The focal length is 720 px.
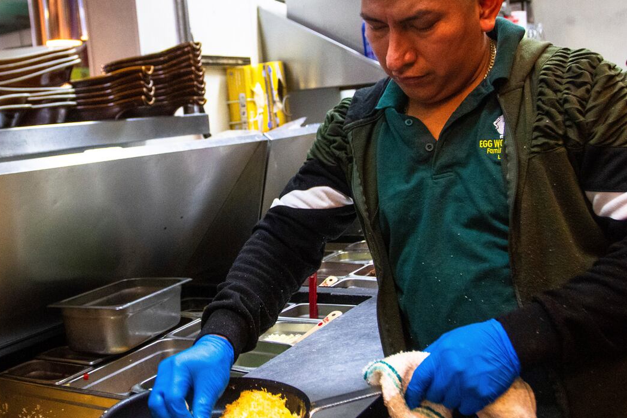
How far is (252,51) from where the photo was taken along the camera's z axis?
3772mm

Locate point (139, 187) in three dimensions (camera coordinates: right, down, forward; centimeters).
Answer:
(-45, -5, 182)

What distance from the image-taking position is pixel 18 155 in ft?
5.42

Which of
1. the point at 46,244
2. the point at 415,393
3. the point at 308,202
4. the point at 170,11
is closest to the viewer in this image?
the point at 415,393

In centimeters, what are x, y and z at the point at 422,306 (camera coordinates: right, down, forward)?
(18, 17, 125)

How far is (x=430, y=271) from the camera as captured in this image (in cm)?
122

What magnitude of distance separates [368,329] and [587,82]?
0.91 m

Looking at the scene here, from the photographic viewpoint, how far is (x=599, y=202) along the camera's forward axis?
1.11 m

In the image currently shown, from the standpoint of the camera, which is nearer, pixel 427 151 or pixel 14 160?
pixel 427 151

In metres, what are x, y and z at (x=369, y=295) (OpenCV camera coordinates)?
(0.18, 0.28, 2.30)

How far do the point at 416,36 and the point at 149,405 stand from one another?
2.36ft

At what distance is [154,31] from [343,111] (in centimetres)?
170

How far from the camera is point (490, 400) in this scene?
1.03 metres

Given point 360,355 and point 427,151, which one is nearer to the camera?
point 427,151

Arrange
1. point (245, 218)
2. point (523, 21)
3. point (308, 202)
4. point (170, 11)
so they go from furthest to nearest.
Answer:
1. point (523, 21)
2. point (170, 11)
3. point (245, 218)
4. point (308, 202)

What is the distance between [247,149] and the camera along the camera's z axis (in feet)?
7.20

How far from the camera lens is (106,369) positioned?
1763 millimetres

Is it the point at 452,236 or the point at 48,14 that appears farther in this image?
the point at 48,14

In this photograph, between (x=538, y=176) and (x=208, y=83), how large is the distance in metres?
2.44

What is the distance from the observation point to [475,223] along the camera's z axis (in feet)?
3.90

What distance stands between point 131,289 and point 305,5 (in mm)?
2390

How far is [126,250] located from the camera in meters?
1.98

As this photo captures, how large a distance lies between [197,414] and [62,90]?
110cm
